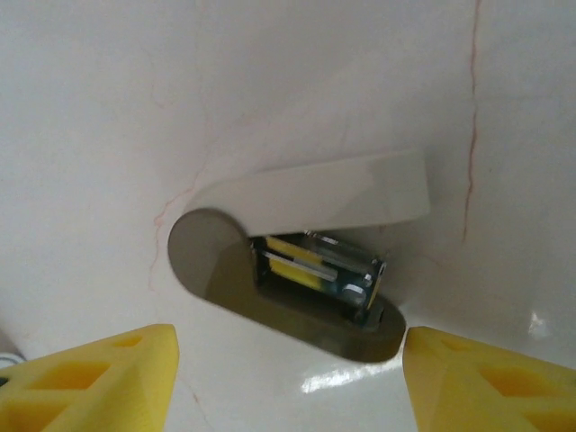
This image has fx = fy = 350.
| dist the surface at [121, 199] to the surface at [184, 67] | 0.057 metres |
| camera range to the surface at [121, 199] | 0.136 metres |
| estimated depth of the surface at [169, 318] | 0.141 metres |
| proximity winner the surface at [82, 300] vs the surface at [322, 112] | The surface at [322, 112] |
